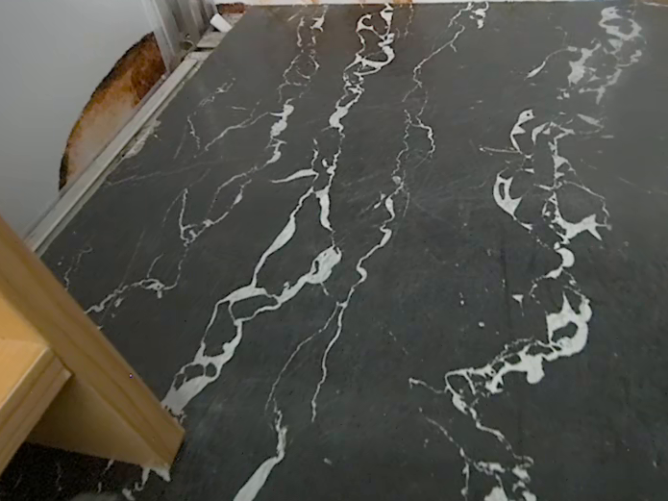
The point at (424, 484) is how far from the camera?
a) 896mm
b) 340mm
c) 552mm
d) 210mm

d

What's the straight distance from the point at (309, 133) over to the point at (424, 484)?
a) 201mm
b) 423mm

a

what depth is the point at (319, 345) at
a) 71mm
b) 135mm
c) 256mm

c

